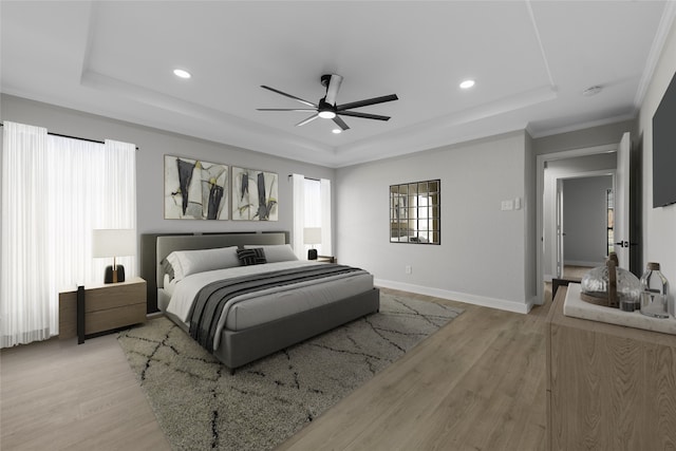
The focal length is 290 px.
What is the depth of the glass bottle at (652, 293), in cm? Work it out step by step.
Endpoints: (653, 262), (654, 317)
Actual size: about 24.2 cm
Apparent size = sqrt((654 - 653)^2 + (317 - 262)^2) = 55 px
Distance = focal length * actual size / apparent size = 290 * 24.2 / 55 = 127.6 cm
